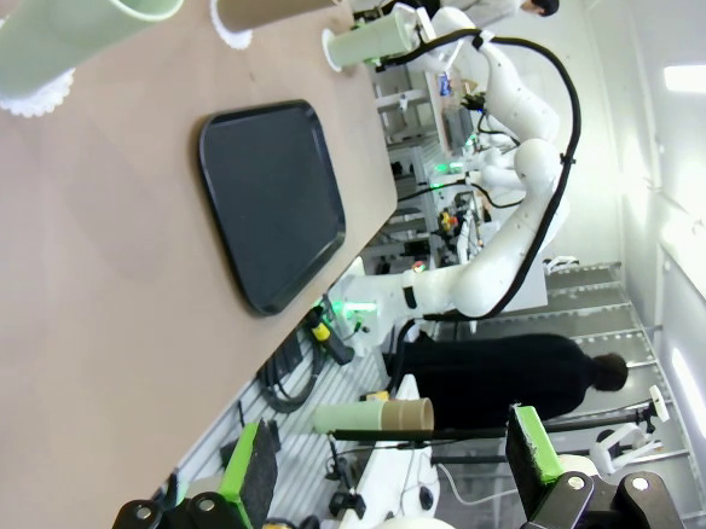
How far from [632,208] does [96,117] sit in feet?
16.25

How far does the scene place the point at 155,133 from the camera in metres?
0.41

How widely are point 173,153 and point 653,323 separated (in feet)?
14.99

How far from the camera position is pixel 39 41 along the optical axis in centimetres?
20.1

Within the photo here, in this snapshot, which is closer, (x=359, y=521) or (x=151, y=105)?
(x=151, y=105)

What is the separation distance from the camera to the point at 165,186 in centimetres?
42.0

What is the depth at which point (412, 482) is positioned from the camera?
1.25m

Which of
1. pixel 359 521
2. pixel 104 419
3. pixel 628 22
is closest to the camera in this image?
pixel 104 419

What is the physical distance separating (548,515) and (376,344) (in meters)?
1.07

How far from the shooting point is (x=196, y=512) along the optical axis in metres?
0.09

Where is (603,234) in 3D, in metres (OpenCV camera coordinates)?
(2.951, -0.355, 4.606)

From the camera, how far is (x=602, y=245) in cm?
465.4

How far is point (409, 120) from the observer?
325.7cm

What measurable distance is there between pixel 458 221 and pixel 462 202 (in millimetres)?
185

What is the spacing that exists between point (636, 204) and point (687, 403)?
2.17 m

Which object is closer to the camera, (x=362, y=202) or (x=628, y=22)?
(x=362, y=202)

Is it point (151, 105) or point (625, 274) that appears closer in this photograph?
point (151, 105)

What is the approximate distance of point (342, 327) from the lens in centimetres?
105.4

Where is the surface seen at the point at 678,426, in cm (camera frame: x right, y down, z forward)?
(265.7, 133.2, 271.6)

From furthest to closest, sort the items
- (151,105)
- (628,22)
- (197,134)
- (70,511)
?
1. (628,22)
2. (197,134)
3. (151,105)
4. (70,511)

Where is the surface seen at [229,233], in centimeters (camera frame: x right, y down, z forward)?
(-14.2, -3.5, 49.1)

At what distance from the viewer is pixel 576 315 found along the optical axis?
4314mm

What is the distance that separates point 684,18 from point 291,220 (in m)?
3.54
